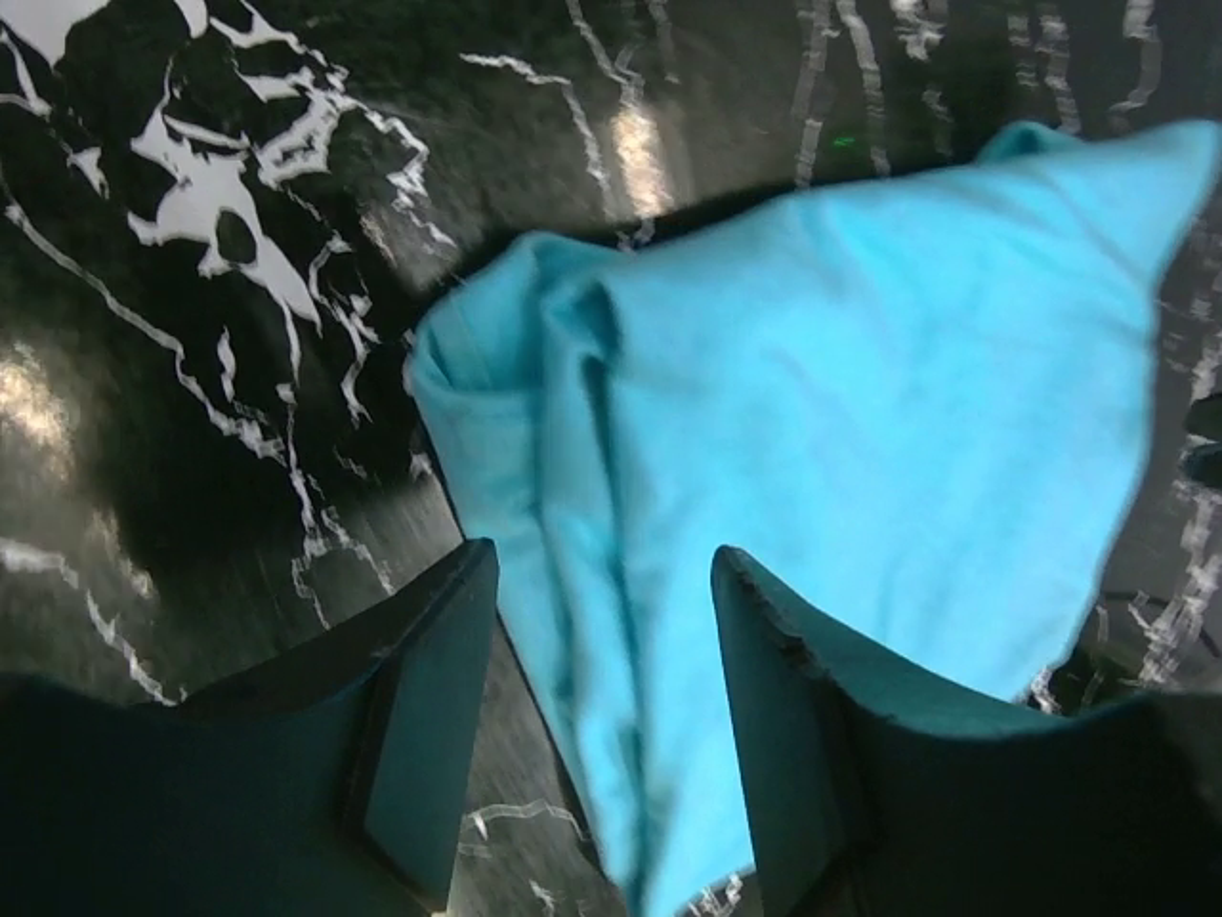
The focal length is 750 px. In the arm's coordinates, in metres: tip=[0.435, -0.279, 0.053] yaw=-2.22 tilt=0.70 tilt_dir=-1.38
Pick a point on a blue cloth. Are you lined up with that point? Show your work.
Blue cloth: at (881, 386)
Spot straight below the gripper: (563, 525)
Error right in the image ≈ 0.083 m
Error up in the image ≈ 0.025 m
Image right, in the arm's axes = (cos(yaw), sin(yaw)) = (cos(-2.22), sin(-2.22)) = (-0.605, -0.797)
Image up, in the arm's axes = (-sin(yaw), cos(yaw)) = (0.797, -0.605)
Move = error right * image right + error up * image up = 0.083 * (-0.605, -0.797) + 0.025 * (0.797, -0.605) = (-0.030, -0.081) m
Target = tip + move = (0.435, -0.279) + (-0.030, -0.081) = (0.405, -0.360) m
Distance to move = sqrt((-0.030)^2 + (-0.081)^2) = 0.086 m
Lined up (within 0.02 m)? 0.086 >= 0.02, so no
